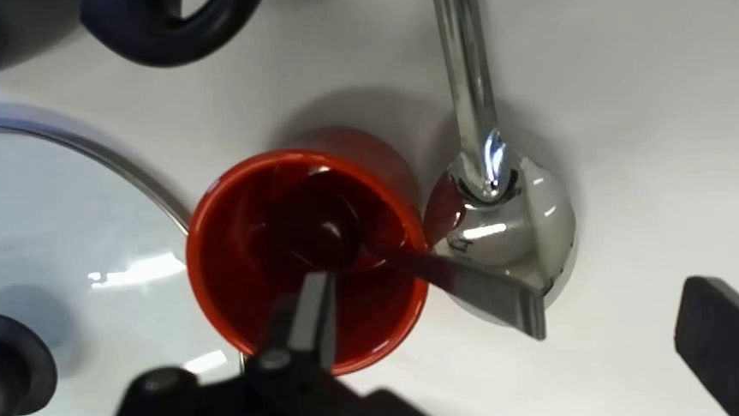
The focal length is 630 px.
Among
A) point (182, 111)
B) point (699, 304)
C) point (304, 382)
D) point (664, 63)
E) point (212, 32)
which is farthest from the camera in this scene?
point (182, 111)

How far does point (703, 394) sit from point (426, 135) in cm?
20.1

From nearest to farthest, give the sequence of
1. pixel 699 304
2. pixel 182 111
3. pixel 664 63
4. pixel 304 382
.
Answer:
pixel 304 382, pixel 699 304, pixel 664 63, pixel 182 111

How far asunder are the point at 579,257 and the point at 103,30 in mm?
231

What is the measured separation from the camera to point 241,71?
30.1cm

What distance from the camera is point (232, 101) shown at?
306 millimetres

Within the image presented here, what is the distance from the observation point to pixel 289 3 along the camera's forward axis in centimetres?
28.8

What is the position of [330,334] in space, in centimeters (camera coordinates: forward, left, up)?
(13.4, 0.8, -2.7)

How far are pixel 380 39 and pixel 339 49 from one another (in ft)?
0.064

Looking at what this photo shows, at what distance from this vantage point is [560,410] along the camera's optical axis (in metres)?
0.337

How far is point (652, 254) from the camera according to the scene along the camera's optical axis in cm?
30.4

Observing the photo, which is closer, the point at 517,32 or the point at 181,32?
the point at 181,32

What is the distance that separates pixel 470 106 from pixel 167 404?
209 millimetres

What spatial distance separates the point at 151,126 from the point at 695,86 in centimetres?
25.6

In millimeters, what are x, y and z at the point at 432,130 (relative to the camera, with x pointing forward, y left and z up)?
(298, -30, 37)

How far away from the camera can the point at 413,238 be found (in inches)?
8.82

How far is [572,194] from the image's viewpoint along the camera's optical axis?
0.299 metres

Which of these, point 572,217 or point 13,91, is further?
point 13,91

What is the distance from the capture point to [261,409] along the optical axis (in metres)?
0.109

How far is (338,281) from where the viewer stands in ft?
1.018

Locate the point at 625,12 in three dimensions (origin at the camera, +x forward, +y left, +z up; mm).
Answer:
(272, -111, 85)

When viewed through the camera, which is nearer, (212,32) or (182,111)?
(212,32)

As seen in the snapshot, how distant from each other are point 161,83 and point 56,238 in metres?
0.107
